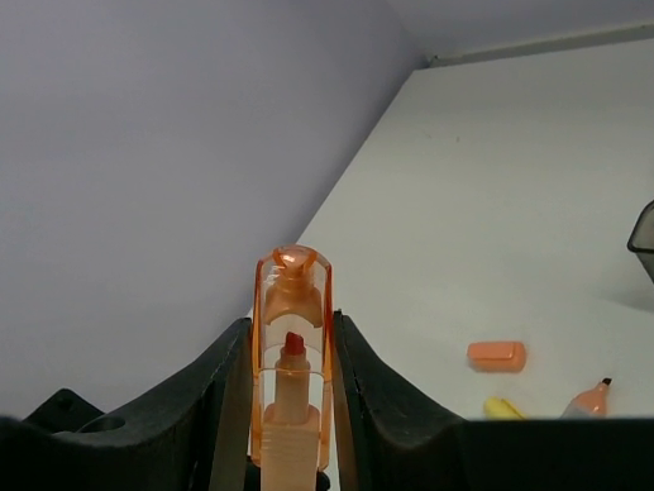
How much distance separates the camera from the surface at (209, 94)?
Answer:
approximately 651 millimetres
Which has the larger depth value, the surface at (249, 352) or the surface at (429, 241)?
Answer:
the surface at (429, 241)
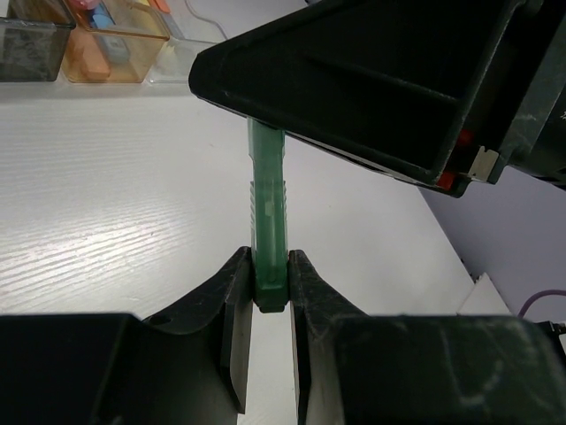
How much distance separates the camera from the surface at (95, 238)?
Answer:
approximately 258 millimetres
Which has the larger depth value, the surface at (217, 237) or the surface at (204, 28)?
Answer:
the surface at (204, 28)
